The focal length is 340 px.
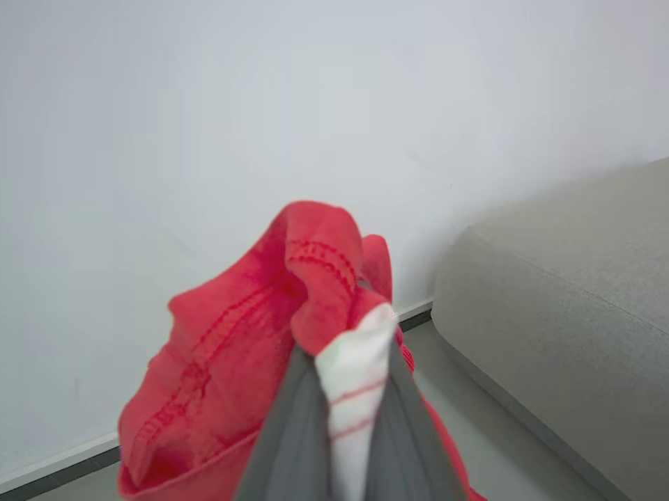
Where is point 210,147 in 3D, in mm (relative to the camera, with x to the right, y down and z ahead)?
(-165, -139, 460)

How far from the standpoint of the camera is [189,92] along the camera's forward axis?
0.424 metres

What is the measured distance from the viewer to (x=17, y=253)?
39.6cm

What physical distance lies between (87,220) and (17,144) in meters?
0.105

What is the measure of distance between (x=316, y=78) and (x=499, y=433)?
675 mm

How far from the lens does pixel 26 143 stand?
1.193 feet

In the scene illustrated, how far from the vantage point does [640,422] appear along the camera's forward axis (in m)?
0.374

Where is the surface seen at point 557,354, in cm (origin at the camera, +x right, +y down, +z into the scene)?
(30.8, 14.4, 45.4)

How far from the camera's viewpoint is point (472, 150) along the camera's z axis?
0.701m

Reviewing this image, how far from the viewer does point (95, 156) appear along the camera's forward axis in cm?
40.0

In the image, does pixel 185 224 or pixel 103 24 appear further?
pixel 185 224

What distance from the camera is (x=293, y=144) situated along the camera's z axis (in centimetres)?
51.4

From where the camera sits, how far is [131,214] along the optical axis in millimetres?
444

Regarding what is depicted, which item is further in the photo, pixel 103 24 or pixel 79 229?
pixel 79 229

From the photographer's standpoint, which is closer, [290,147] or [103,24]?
[103,24]

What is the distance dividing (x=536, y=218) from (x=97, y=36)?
653mm

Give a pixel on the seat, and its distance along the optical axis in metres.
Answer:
[621,298], 0.409 metres

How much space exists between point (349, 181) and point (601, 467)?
0.559 meters
